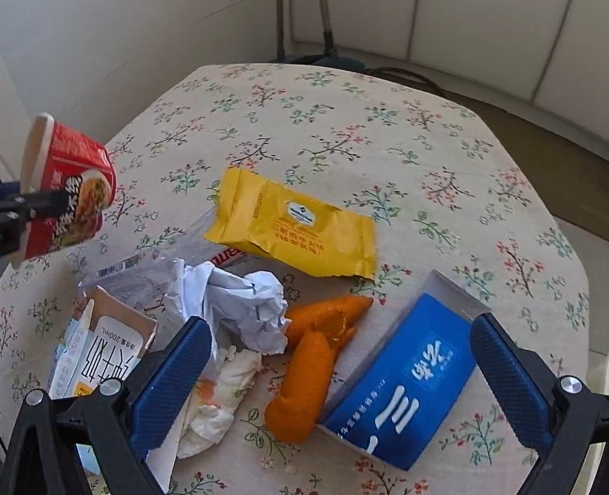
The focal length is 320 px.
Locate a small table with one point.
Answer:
(327, 122)

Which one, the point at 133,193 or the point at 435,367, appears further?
the point at 133,193

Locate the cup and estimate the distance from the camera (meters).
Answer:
(74, 193), 0.189 meters

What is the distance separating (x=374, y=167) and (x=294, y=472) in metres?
0.28

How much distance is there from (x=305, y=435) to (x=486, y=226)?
24.1cm

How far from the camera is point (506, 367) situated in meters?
0.08

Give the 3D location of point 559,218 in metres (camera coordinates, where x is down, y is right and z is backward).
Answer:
(-0.063, 0.605, -0.580)

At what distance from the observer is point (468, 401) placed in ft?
0.62

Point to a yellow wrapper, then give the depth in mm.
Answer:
[296,230], 230 mm

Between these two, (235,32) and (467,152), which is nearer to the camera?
(467,152)

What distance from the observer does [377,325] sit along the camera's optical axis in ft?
0.75

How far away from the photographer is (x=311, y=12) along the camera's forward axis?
2.626ft

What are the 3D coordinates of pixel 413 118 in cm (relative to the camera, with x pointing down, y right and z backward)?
(-15.5, 12.9, -34.6)

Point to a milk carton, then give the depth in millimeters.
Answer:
[105, 354], 171 millimeters

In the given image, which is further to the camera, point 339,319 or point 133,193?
point 133,193

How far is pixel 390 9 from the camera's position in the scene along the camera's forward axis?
691 millimetres

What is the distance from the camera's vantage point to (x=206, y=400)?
181mm

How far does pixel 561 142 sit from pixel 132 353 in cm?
113.9

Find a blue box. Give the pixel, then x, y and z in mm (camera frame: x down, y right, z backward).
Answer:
(404, 385), at (81, 56, -166)

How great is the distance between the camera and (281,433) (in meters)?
0.17

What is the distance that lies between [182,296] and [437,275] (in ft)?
0.55

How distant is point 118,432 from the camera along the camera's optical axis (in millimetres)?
54
